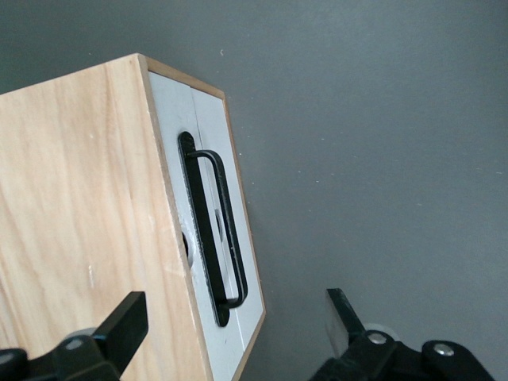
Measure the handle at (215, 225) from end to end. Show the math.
True span: about 16.4 cm
Edge pixels: (200, 150), (232, 307)
Span in pixels = sqrt((232 - 200)^2 + (307 - 150)^2) = 160 px
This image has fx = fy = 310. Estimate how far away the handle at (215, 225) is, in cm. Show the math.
Distance = focal length * true span / span in pixels = 310 * 16.4 / 160 = 31.8 cm
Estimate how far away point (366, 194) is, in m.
0.426
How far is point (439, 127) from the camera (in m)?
0.391
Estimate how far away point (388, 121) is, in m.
0.404
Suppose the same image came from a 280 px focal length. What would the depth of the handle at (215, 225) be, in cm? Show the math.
Distance = focal length * true span / span in pixels = 280 * 16.4 / 160 = 28.7 cm
